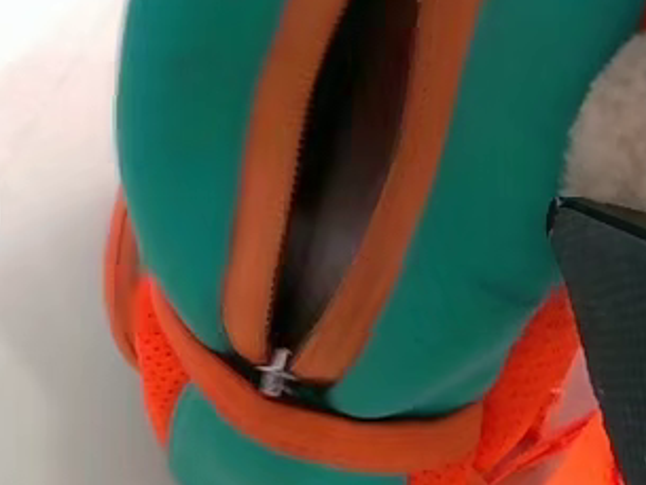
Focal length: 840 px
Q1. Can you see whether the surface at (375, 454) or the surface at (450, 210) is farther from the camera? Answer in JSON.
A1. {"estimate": "surface at (375, 454)"}

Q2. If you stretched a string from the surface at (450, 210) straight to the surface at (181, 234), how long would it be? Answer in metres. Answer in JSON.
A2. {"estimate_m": 0.038}

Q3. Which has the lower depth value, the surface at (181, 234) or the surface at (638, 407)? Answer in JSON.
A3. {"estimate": "surface at (638, 407)"}

